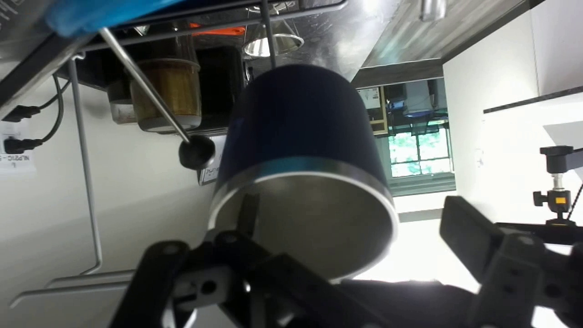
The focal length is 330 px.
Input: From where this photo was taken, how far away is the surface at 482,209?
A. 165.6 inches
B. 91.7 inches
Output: A
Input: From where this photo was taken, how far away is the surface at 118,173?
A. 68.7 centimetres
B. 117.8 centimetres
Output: A
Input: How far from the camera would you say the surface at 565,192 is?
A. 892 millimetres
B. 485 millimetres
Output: B
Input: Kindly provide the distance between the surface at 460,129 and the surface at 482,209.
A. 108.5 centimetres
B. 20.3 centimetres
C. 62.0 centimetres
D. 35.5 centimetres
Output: A
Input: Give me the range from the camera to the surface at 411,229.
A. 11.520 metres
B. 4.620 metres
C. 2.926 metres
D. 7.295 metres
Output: B
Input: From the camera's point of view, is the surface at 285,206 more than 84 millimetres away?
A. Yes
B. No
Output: A
